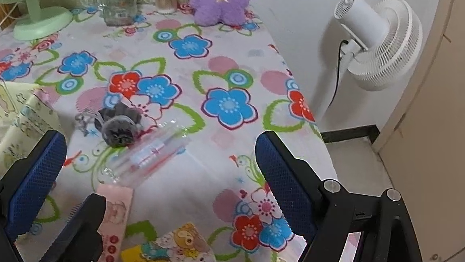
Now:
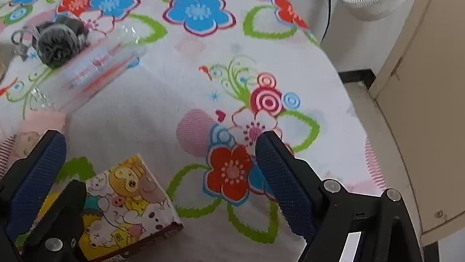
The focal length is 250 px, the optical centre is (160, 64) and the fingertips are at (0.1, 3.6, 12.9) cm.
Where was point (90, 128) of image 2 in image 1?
[151, 200]
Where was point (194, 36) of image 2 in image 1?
[225, 129]
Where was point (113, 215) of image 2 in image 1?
[176, 259]
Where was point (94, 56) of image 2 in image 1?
[152, 146]
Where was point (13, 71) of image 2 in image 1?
[76, 143]
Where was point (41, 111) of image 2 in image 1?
[110, 185]
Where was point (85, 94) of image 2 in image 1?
[146, 174]
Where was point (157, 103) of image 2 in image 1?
[199, 184]
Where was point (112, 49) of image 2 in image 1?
[166, 140]
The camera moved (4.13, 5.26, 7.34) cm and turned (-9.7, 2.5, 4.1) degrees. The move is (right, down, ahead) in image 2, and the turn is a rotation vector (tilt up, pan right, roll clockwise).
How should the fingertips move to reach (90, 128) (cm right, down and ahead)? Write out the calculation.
Match in image 1: (151, 200)
Lens distortion: noticeable, but triangulation still works here
With the camera's turn undone = (151, 200) rotated by (9.7, -2.5, -4.1) degrees = (149, 150)
Shift in x = 149 - 90 = 59 px
Pixels from centre = 149 - 160 = -11 px
Depth = (focal length × move right - pixels from centre × move ahead) / shift = (250 × 4.13 - (-11) × 7.34) / 59 = (1032.5 - (-80.74)) / 59 = 1113.24 / 59 = 18.9 cm
Right of the camera ≈ -5.5 cm
Down from the camera ≈ 5.1 cm
Offset = (right, down, depth) - fingertips = (-5.5, 5.1, 18.9) - (0.1, 3.6, 12.9) = (-5.6, 1.5, 6.0) cm
Between the fingers? no
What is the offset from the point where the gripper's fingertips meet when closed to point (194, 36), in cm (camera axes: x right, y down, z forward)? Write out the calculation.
Match in image 1: (225, 129)
Lens distortion: too large to triangulate
Depth by eye ≈ 24.7 cm
Right of the camera = (x - centre x) × depth / focal length = (194 - 160) × 24.7 / 250 = 3.4 cm
Down from the camera = (y - centre y) × depth / focal length = (36 - 64) × 24.7 / 250 = -2.8 cm
Offset = (right, down, depth) - fingertips = (3.4, -2.8, 24.7) - (0.1, 3.6, 12.9) = (3.3, -6.4, 11.8) cm
Between the fingers? no
